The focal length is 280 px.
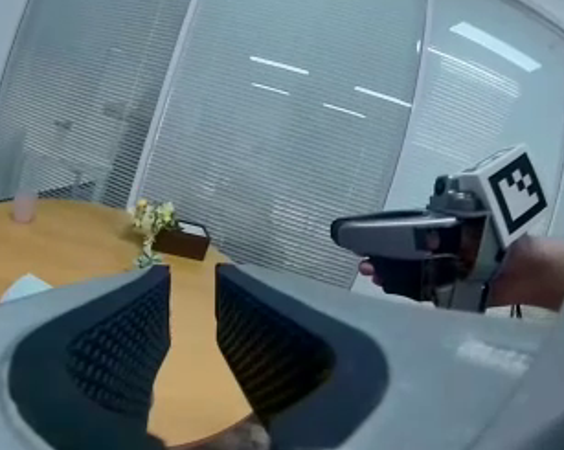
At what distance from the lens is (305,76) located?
113.6 cm

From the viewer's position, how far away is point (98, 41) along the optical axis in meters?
0.97

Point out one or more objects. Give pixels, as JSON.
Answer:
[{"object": "pouch", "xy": [26, 291]}]

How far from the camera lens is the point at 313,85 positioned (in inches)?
45.34

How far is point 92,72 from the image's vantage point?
3.342ft

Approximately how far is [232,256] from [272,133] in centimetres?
60.4

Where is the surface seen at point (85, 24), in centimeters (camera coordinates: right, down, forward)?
(-99.8, -99.9, 93.1)

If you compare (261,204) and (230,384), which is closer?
(230,384)

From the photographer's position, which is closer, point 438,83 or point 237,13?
point 237,13

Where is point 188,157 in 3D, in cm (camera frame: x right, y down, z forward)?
(-42.1, -29.8, 119.1)

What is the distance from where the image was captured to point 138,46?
1.01 metres

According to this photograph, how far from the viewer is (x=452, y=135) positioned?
50.54 inches

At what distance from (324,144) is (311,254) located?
50.9 centimetres

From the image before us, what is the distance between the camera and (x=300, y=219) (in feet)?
4.33

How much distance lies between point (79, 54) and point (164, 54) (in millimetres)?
503

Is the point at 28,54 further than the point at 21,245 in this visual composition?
Yes

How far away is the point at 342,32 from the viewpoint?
1.09m

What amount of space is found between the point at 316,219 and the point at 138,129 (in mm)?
940
